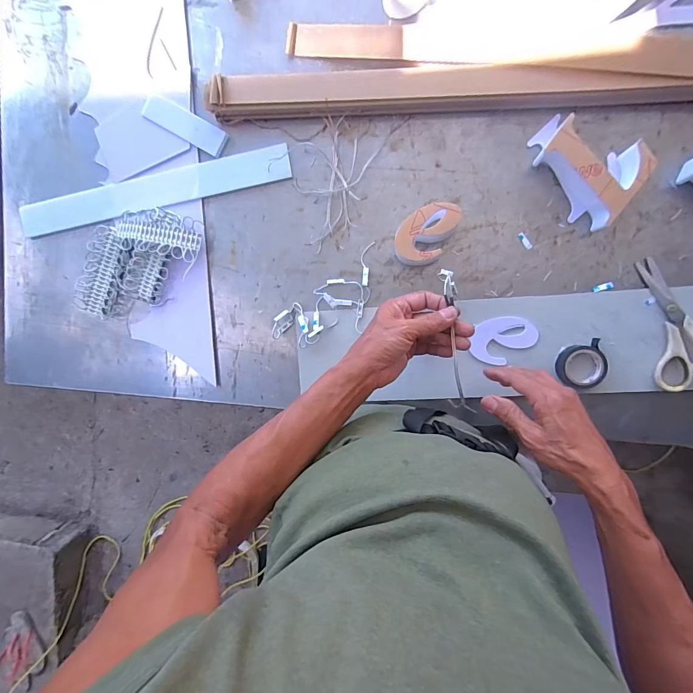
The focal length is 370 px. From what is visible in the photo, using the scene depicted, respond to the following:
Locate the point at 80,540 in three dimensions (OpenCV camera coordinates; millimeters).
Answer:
(-1029, 749, 1435)

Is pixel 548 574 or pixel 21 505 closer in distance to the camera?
pixel 548 574

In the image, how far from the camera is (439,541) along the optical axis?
29.1 cm

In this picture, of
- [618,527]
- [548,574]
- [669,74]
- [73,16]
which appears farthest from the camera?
[73,16]

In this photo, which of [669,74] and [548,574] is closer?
[548,574]

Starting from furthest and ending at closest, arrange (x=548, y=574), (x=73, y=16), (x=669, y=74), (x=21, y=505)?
(x=21, y=505) → (x=73, y=16) → (x=669, y=74) → (x=548, y=574)

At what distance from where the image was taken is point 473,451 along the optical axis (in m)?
0.365

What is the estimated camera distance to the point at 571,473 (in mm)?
360

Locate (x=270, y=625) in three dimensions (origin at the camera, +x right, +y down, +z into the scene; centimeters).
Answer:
(-4.6, 16.9, 22.4)

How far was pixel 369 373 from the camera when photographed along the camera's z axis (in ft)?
1.319

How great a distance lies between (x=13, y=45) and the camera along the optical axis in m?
0.595

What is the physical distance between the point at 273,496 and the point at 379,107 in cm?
52.2

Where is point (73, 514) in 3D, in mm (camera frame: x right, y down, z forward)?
(-1085, 667, 1472)

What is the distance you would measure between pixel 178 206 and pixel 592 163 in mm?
564

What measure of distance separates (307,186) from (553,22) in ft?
1.277

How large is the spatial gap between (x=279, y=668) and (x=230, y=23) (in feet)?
2.429

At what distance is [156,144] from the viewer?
0.562 meters

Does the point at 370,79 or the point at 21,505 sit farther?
the point at 21,505

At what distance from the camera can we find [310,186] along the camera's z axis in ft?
1.784

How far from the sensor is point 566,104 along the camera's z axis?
48.6 cm

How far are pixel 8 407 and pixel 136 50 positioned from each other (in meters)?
1.543

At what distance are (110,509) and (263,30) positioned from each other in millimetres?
1694

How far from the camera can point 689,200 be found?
1.565ft
